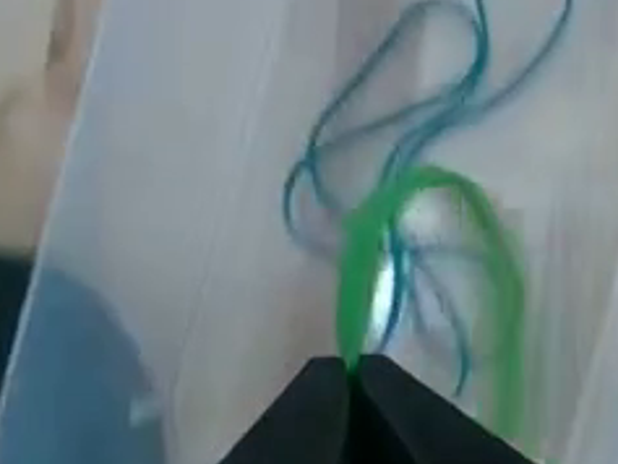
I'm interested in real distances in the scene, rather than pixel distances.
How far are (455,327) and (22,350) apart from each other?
132 mm

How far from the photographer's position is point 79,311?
10.79 inches

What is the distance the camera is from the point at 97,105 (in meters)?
0.284

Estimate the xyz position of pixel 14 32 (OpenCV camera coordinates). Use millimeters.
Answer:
(-104, -70, 296)

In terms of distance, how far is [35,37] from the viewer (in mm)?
293

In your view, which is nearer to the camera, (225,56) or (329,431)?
(329,431)

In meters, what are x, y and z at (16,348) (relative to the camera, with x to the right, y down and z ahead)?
(-0.091, 0.036, 0.258)

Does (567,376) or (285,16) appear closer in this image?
(567,376)

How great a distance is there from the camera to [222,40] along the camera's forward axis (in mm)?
273

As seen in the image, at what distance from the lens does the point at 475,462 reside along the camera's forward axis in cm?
7.5

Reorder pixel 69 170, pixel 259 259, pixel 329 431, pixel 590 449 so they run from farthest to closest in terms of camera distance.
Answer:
pixel 69 170
pixel 259 259
pixel 590 449
pixel 329 431

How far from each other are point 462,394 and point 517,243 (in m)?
0.046

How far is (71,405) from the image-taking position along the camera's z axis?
0.836 ft

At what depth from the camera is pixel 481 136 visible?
0.813ft

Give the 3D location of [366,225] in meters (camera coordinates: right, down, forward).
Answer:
(0.017, -0.002, 0.255)

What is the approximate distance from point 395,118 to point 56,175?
0.118 meters

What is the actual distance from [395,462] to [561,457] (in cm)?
17.1

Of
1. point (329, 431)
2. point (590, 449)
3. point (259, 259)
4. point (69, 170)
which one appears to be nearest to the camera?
point (329, 431)

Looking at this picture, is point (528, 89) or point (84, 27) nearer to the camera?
point (528, 89)

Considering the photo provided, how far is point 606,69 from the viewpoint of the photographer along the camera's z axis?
24.0cm

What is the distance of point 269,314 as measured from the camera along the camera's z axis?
261 mm

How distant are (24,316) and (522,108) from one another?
0.163 metres

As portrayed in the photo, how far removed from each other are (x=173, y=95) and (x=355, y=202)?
7.2 cm
